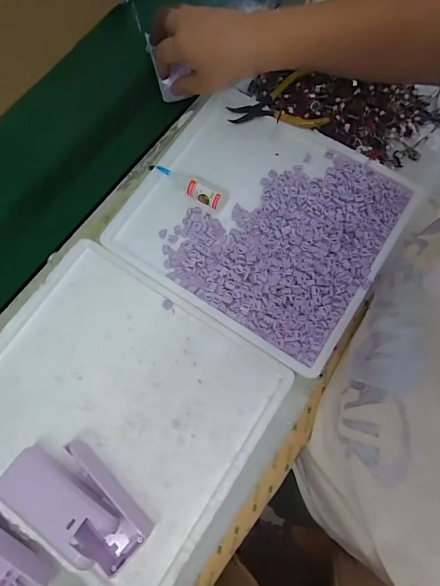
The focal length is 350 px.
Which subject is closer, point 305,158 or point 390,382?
point 390,382

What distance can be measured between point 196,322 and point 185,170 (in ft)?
0.585

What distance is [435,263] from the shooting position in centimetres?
24.9

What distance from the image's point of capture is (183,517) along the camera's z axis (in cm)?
31.9

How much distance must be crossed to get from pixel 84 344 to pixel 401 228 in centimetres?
36.3

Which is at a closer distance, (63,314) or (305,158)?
(63,314)

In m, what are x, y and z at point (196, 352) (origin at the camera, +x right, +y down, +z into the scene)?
(-0.024, 0.061, 0.360)

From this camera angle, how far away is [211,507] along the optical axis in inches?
12.39

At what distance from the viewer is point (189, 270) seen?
0.378 meters

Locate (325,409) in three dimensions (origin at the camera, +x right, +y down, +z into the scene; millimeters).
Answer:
(103, 114, 343)

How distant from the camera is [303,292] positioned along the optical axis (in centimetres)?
36.1

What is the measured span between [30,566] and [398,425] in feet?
1.066

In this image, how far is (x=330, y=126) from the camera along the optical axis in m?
0.420

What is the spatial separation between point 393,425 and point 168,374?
210 mm

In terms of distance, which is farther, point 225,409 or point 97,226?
point 97,226

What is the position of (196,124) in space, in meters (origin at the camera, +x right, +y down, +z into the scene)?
(-0.030, -0.209, 0.435)

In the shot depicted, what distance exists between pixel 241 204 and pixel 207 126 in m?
0.114

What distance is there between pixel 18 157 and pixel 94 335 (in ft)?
0.761

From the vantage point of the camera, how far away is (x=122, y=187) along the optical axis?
17.01 inches

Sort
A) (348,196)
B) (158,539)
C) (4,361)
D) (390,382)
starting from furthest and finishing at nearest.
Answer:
(348,196)
(4,361)
(158,539)
(390,382)

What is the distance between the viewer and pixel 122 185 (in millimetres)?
433

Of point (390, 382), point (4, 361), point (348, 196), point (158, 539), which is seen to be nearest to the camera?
point (390, 382)

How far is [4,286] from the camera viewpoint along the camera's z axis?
50.4 centimetres
